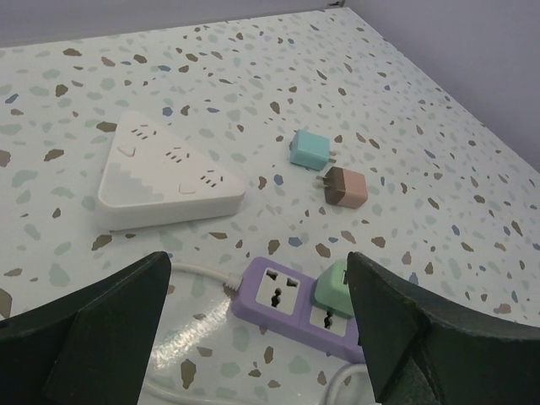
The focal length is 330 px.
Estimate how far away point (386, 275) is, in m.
0.110
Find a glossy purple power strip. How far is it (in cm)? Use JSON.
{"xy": [295, 326], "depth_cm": 27.1}
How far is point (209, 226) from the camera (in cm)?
32.9
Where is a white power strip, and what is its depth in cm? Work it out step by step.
Position in the image: (158, 181)
Endpoints: (105, 165), (238, 205)
Span in the image = sqrt((238 - 105)**2 + (205 - 165)**2) = 139 px
Real span ~ 12.4 cm
Distance = focal length * real span / span in the image = 330 * 12.4 / 139 = 29.4 cm
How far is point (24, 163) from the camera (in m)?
0.303
